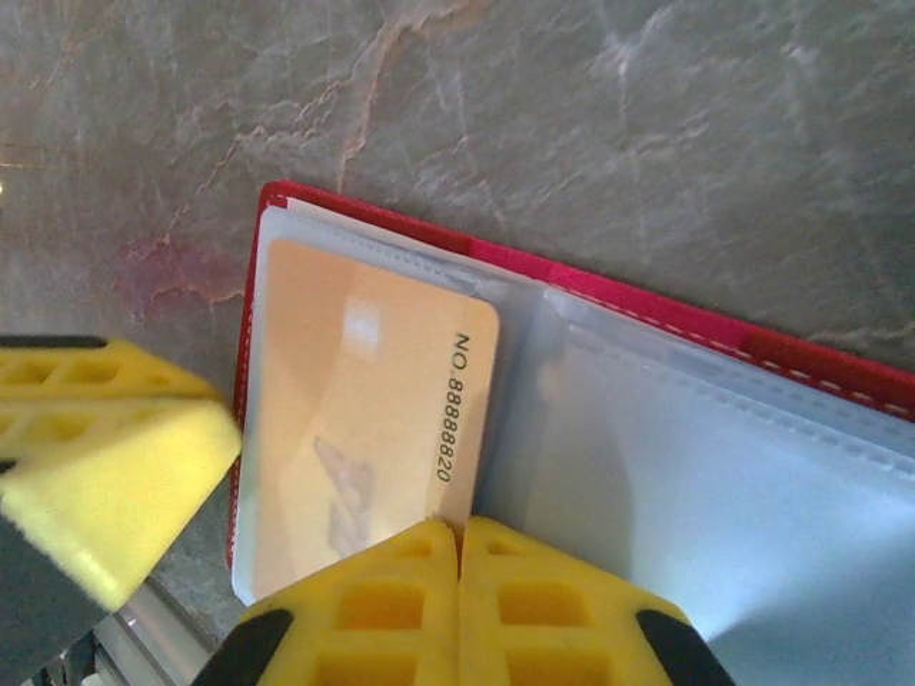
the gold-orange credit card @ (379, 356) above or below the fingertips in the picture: above
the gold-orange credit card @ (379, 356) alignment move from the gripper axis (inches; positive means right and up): (-0.6, 1.1)
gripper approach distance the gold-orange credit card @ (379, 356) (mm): 15
